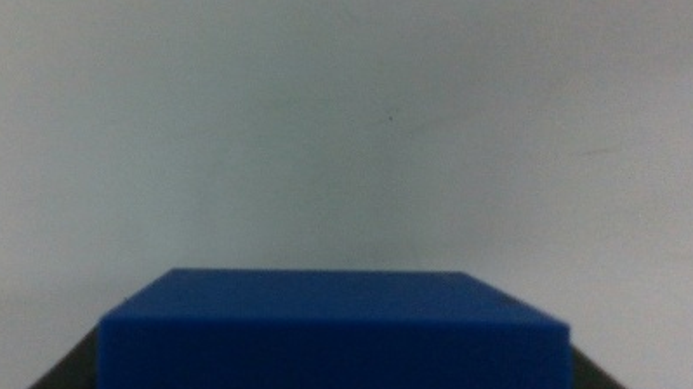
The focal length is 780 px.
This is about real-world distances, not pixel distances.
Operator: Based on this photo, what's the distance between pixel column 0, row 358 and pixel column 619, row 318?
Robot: 14.5 centimeters.
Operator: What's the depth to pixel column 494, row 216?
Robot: 19.1 centimeters.
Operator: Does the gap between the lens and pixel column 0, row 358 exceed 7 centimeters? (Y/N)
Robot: Y.
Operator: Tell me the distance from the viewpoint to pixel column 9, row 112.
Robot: 17.8 centimeters.
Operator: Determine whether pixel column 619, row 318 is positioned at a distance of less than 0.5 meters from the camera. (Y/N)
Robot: Y.
